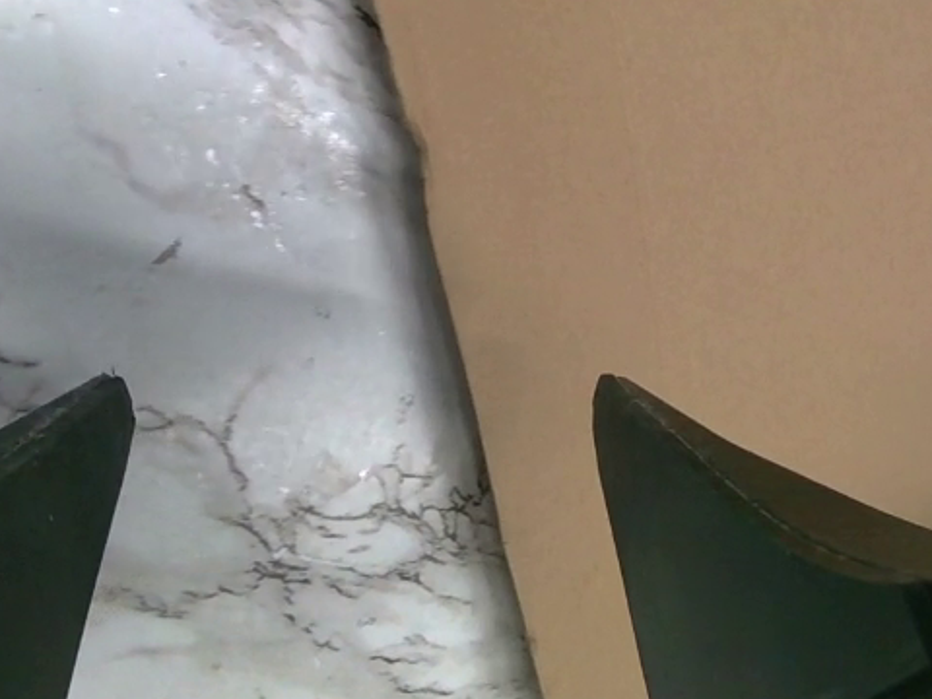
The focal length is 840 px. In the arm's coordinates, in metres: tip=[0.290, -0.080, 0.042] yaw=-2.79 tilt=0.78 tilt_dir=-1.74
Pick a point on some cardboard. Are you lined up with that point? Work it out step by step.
Cardboard: pixel (812, 94)
Going straight down, the gripper lands at: (297, 347)
Offset right in the picture ≈ 0.145 m
Offset up in the picture ≈ 0.053 m
Picture right, in the arm's axes = (cos(yaw), sin(yaw)) = (cos(-2.79), sin(-2.79)) = (-0.939, -0.344)
Picture up, in the arm's axes = (-sin(yaw), cos(yaw)) = (0.344, -0.939)
Move = offset right · picture right + offset up · picture up = 0.145 · (-0.939, -0.344) + 0.053 · (0.344, -0.939) = (-0.118, -0.100) m
New position = tip + move = (0.290, -0.080) + (-0.118, -0.100) = (0.172, -0.180) m
Length of the move = √((-0.118)² + (-0.100)²) = 0.155 m
Lined up (within 0.02 m)? 0.155 ≥ 0.02, so no
